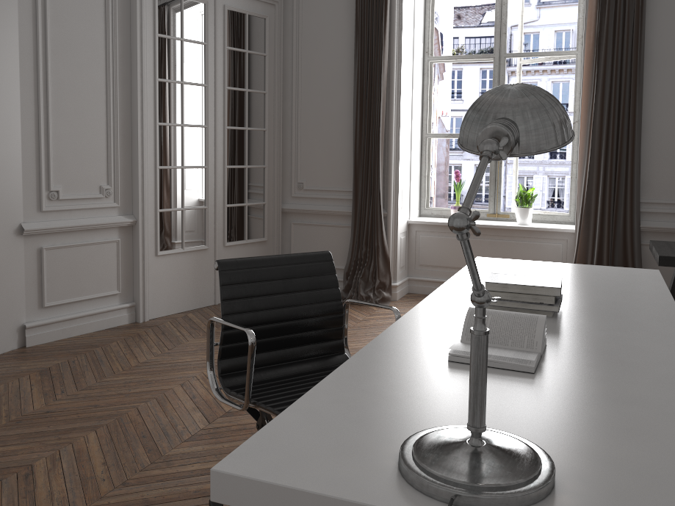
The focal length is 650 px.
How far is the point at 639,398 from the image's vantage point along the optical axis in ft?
4.99

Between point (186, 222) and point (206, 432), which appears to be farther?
point (186, 222)

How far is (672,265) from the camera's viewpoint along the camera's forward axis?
145 inches

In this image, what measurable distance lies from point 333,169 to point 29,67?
2.68 m

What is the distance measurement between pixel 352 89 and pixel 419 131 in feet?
2.81

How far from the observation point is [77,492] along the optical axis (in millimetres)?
2547

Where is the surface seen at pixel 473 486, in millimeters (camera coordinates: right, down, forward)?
(217, 372, 1065)

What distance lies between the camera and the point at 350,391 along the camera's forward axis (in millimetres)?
1542

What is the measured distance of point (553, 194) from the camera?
8.59 m

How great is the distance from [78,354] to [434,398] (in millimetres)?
3298

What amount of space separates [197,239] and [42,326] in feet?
4.57

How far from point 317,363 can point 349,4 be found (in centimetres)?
414

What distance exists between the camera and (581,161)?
5014mm

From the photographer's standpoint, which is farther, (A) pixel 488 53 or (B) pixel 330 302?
(A) pixel 488 53

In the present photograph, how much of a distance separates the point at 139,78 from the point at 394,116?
2159 millimetres

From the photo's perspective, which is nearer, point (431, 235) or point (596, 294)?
point (596, 294)

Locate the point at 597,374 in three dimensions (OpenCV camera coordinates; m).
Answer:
(0.66, 0.31, 1.68)

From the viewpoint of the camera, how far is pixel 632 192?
16.0 ft

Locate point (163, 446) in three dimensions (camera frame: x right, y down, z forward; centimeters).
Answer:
(-77, 85, 294)

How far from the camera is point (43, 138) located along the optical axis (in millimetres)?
4262

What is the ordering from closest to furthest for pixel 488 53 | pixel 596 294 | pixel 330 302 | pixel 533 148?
1. pixel 533 148
2. pixel 330 302
3. pixel 596 294
4. pixel 488 53

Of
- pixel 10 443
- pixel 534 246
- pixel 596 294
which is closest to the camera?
pixel 596 294

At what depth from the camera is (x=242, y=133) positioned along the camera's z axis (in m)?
5.61
